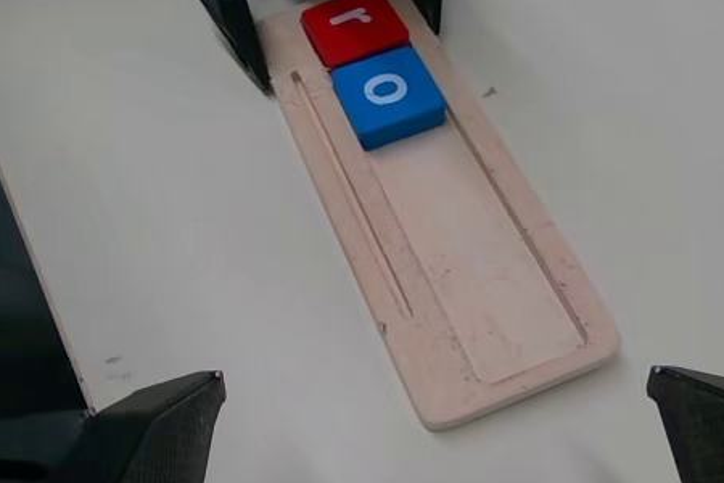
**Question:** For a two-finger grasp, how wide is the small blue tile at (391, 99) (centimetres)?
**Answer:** Roughly 3.4cm.

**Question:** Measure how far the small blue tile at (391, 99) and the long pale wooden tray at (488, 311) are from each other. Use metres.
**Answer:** Roughly 0.085m.

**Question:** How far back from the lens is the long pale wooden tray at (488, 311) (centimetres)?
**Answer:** Roughly 20.0cm.

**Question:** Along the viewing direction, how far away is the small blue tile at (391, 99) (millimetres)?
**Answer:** Roughly 224mm.

